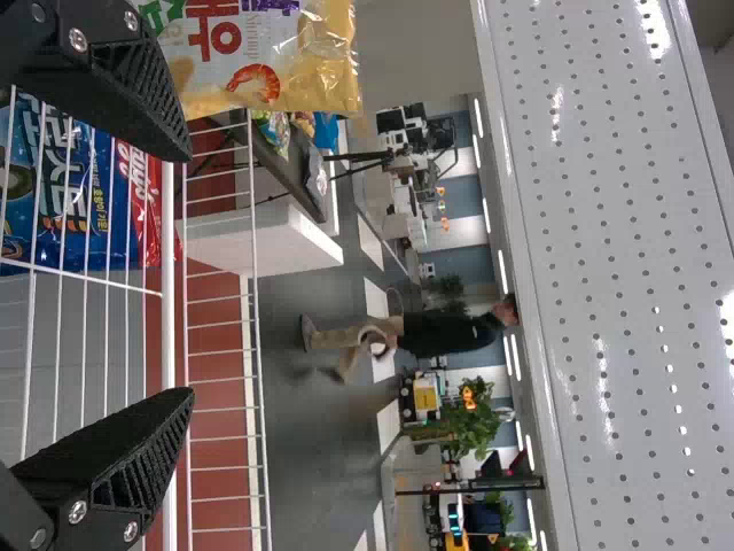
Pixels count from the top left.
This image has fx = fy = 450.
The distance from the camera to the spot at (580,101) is 41.4 cm.
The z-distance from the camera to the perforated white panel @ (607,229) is 39.0 cm.
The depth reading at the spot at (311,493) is 333.8 cm.
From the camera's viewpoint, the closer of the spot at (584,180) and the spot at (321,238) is the spot at (584,180).
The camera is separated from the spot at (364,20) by 189.7 cm.
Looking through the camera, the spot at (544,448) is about 36.5 cm away.
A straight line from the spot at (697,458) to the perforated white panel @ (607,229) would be 19.3 cm long.
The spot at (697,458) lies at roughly 34.5 cm from the camera.
